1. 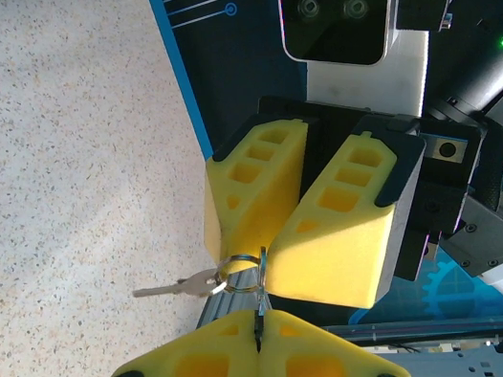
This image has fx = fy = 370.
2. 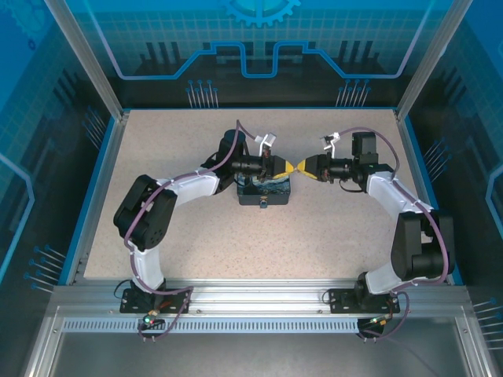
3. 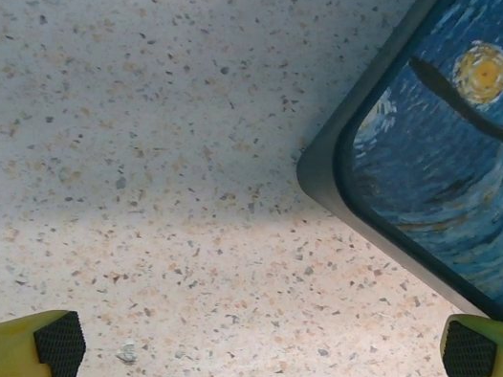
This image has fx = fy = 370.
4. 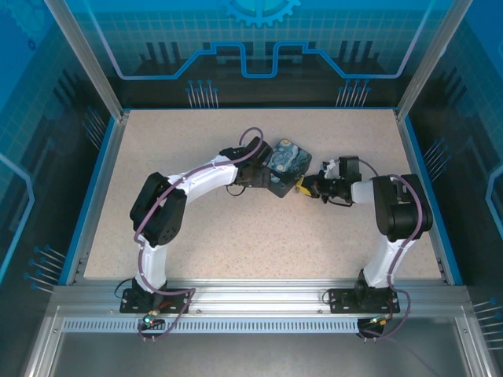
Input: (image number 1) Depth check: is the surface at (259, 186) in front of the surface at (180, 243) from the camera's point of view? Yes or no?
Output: Yes.
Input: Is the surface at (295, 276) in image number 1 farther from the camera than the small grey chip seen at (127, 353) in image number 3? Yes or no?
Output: No.
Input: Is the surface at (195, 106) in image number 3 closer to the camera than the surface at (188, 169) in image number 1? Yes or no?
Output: Yes.
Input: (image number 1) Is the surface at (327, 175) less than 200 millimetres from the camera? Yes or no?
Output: Yes.
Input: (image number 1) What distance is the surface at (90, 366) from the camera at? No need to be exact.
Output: 296 millimetres.
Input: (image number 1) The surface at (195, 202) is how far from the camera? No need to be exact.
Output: 532 millimetres.
